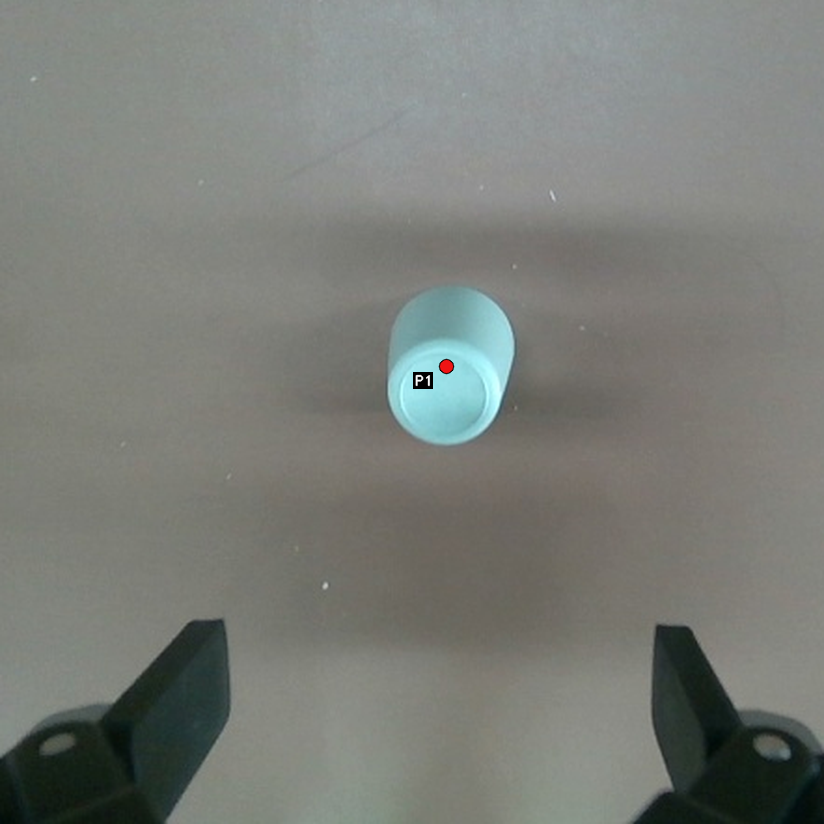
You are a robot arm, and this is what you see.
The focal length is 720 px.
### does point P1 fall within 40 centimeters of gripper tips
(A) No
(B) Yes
B

